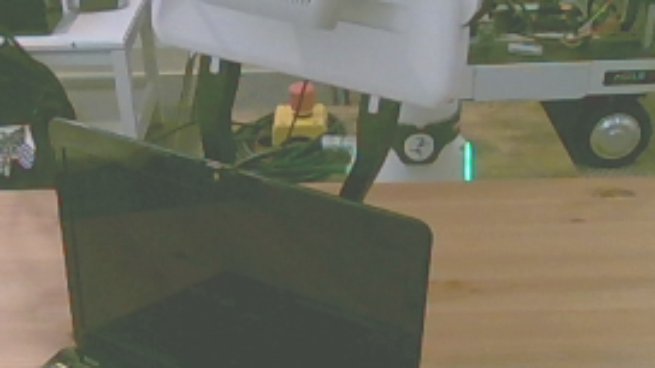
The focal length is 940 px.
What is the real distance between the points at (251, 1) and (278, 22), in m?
0.021
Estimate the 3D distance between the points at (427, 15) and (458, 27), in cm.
1.9
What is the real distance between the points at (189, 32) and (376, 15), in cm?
12.4
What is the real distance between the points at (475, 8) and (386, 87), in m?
0.066
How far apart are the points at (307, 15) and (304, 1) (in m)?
0.009
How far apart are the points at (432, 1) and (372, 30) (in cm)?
3.9
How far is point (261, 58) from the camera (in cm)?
57.3
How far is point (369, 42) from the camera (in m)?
0.539
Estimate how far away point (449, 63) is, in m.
0.524
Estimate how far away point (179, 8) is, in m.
0.585
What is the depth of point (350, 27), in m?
0.542
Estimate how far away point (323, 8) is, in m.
0.548
